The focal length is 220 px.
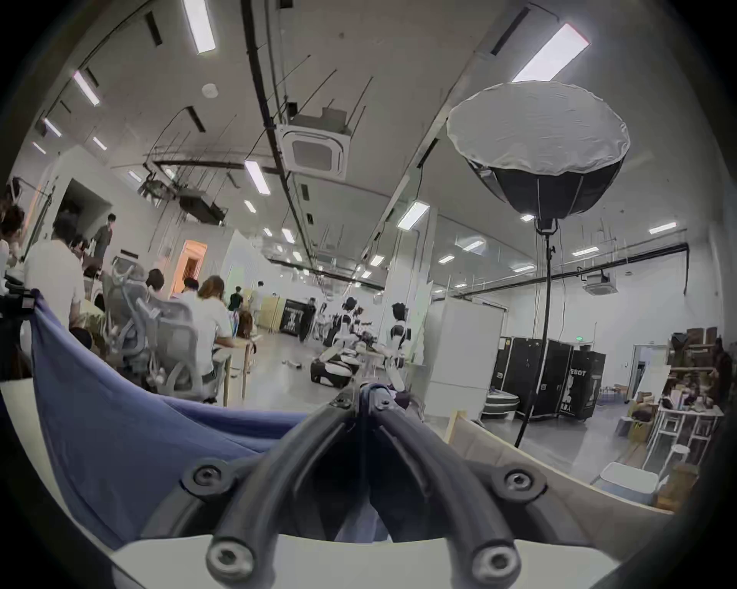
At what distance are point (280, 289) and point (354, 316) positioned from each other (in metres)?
4.242

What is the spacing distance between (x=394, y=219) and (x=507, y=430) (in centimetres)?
623.6

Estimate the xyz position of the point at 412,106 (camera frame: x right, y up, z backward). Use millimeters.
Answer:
(764, 3322, -2855)

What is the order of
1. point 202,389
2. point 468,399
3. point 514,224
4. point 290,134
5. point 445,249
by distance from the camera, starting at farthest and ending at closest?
point 445,249 > point 514,224 > point 468,399 > point 290,134 > point 202,389

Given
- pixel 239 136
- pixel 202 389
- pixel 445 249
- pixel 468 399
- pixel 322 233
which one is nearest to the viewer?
pixel 202 389

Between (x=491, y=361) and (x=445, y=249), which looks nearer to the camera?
(x=491, y=361)

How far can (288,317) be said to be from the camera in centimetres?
688.0

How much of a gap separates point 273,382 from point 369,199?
5.570 meters

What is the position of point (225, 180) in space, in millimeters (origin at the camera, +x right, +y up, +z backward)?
(-4770, 3799, -5597)

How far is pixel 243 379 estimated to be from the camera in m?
2.080

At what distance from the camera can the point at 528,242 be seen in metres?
5.897

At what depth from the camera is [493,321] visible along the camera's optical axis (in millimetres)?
2863

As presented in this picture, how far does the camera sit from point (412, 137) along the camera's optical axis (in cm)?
362.7

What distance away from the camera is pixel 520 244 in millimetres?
6220

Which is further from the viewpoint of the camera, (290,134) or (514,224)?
(514,224)

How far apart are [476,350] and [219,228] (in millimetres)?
7453

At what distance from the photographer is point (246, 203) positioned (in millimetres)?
6500

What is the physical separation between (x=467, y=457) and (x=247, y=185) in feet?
26.193

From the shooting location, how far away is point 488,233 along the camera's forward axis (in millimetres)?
6389

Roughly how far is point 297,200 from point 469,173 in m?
4.612

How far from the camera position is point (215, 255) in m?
5.545

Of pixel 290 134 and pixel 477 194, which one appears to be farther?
pixel 477 194

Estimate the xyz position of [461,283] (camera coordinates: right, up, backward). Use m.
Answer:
(3.445, 0.438, -7.633)
